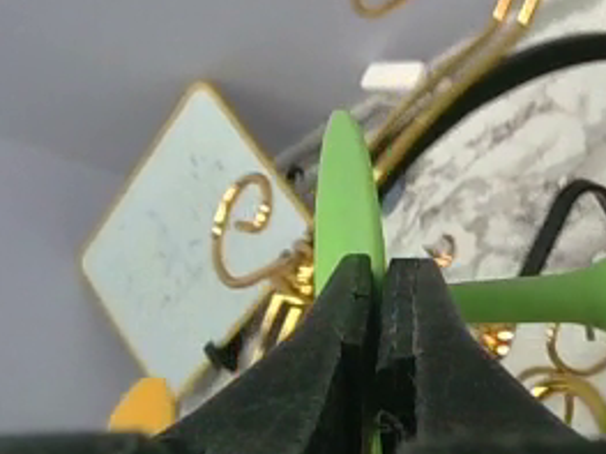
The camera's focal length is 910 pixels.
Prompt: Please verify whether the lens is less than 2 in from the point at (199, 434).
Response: nope

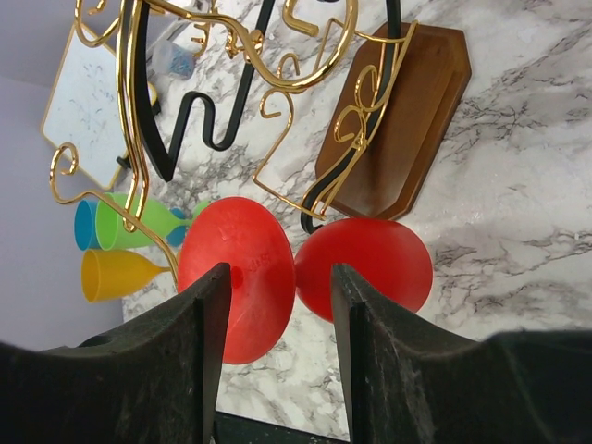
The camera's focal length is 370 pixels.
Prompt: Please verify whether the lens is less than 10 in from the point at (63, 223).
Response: nope

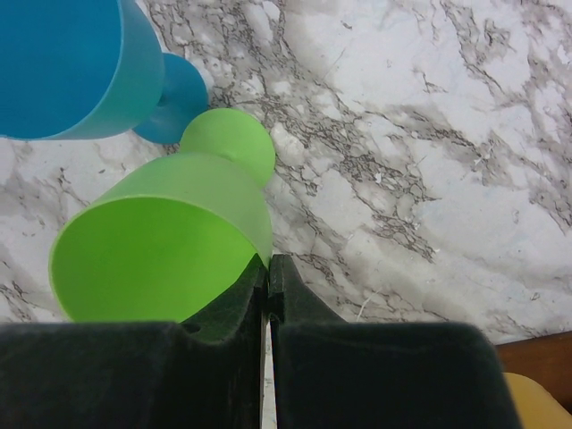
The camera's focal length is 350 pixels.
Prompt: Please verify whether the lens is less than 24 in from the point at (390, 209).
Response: yep

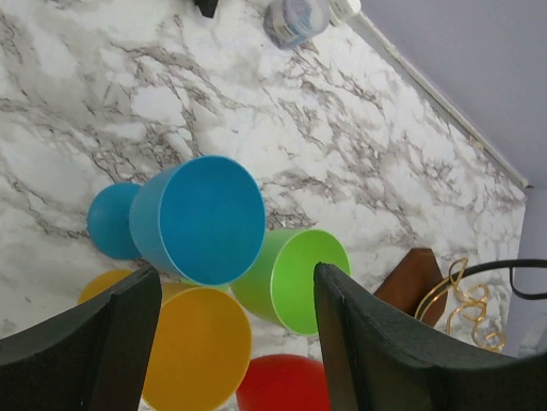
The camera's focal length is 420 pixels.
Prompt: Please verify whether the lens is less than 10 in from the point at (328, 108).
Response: nope

